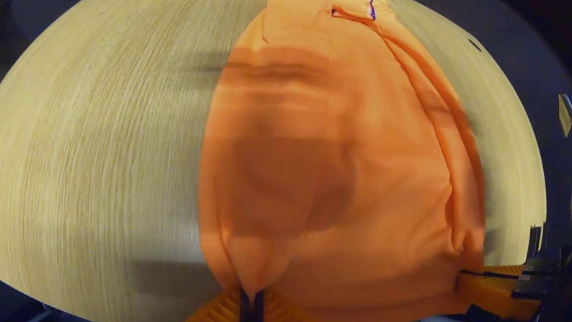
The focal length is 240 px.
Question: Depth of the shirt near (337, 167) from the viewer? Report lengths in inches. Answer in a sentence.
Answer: It's roughly 6.3 inches from the lens.

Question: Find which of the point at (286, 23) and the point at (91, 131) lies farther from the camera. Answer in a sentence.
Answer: The point at (286, 23) is deeper.

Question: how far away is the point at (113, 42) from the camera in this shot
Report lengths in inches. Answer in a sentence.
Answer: The point at (113, 42) sits about 6.9 inches away.

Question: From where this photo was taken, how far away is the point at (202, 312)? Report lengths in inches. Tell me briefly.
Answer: Maybe 3.4 inches.

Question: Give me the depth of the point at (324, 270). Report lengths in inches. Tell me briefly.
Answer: Maybe 5.2 inches.

